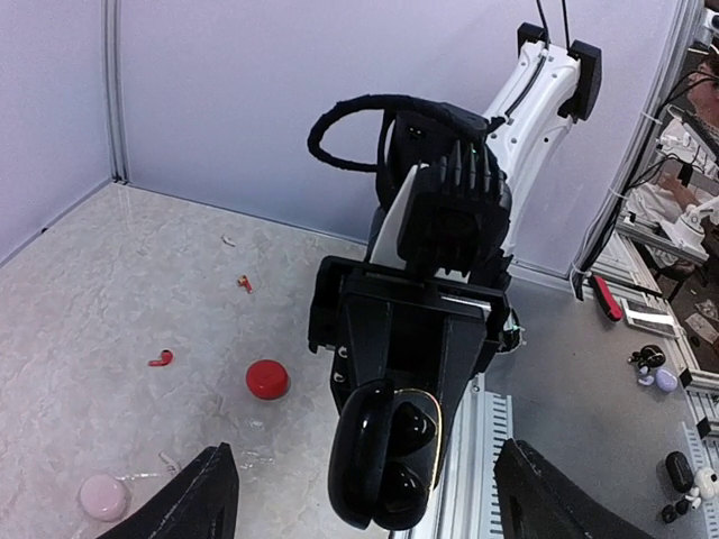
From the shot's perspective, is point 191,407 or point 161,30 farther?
point 161,30

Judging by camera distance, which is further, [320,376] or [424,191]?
[320,376]

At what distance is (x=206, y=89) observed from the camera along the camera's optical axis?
667 millimetres

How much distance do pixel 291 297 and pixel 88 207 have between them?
0.48 metres

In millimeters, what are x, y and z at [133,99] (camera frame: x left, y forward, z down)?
(489, 702, -367)

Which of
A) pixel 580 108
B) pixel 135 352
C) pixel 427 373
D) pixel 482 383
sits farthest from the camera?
pixel 482 383

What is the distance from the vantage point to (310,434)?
407 mm

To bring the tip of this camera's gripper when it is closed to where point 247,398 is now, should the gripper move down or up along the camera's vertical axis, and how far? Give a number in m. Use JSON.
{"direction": "down", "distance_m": 0.096}

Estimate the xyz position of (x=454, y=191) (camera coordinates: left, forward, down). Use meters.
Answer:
(-0.030, 0.125, -0.026)

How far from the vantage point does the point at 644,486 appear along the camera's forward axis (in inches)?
14.97

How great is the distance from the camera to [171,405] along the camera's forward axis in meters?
0.40

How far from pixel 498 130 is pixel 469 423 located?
33.2cm

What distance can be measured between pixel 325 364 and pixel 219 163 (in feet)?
1.62

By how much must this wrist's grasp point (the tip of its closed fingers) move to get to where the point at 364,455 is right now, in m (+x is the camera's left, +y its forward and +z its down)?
(0.000, 0.018, 0.005)

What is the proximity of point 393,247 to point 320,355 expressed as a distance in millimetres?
331

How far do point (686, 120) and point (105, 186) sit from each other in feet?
3.63

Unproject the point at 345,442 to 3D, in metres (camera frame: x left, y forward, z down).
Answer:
(0.005, 0.115, 0.053)

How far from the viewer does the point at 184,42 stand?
0.61m

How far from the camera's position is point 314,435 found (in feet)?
1.34

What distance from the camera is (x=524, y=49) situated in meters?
0.34

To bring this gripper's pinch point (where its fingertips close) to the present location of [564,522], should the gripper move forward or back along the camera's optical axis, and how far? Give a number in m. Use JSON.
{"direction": "back", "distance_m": 0.035}

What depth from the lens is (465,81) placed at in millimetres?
575

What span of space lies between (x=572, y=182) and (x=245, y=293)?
57.9cm

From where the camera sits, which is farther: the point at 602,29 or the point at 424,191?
the point at 602,29

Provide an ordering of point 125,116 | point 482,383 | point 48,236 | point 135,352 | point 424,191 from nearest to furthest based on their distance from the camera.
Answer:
point 424,191 → point 135,352 → point 482,383 → point 48,236 → point 125,116

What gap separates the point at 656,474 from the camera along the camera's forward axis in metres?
0.40

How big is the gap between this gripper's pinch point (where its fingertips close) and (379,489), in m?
0.03
